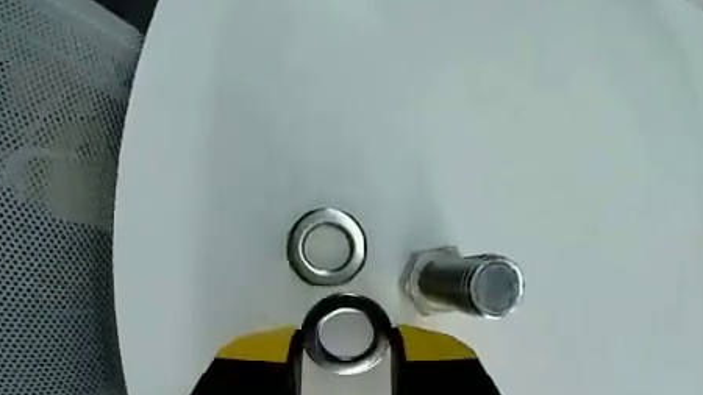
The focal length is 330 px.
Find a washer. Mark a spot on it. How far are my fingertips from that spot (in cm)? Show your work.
Where the fingertips would meet: at (362, 321), depth ≈ 12.8 cm
Washer: at (322, 217), depth ≈ 15.3 cm
Ahead = object depth - fingertip depth = 15.3 - 12.8 = 2.5 cm
Right of the fingertips ≈ -1.7 cm
Down from the fingertips ≈ -4.1 cm
Distance = √(ahead² + right² + down²) = √(2.5² + (-1.7)² + (-4.1)²) = 5.1 cm
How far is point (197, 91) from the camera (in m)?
0.172
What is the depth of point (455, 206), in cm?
15.5
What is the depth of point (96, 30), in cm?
15.5
